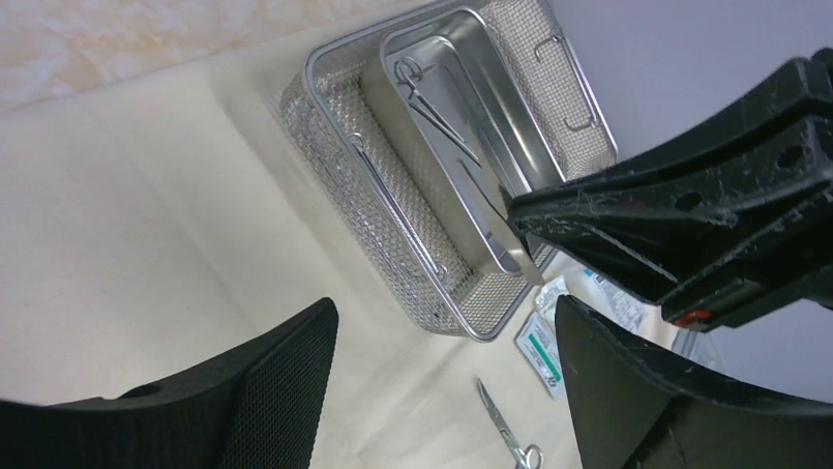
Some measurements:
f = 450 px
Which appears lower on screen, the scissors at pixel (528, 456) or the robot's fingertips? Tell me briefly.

The scissors at pixel (528, 456) is lower in the picture.

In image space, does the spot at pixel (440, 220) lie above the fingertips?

Yes.

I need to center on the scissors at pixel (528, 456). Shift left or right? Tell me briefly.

Right for the scissors at pixel (528, 456).

